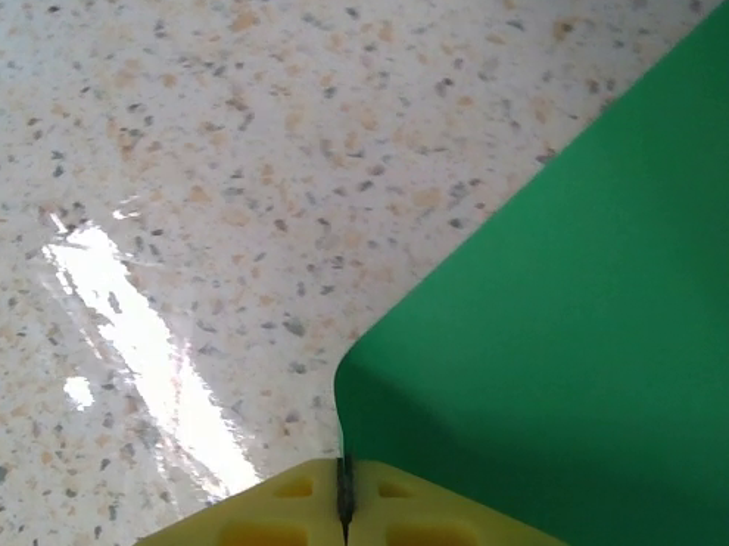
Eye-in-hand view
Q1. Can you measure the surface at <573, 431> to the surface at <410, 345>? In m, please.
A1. roughly 0.033m

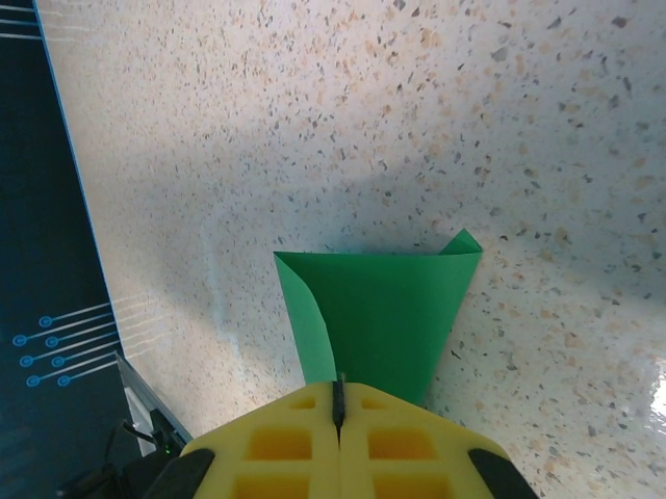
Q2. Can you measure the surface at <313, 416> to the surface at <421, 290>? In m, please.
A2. roughly 0.072m

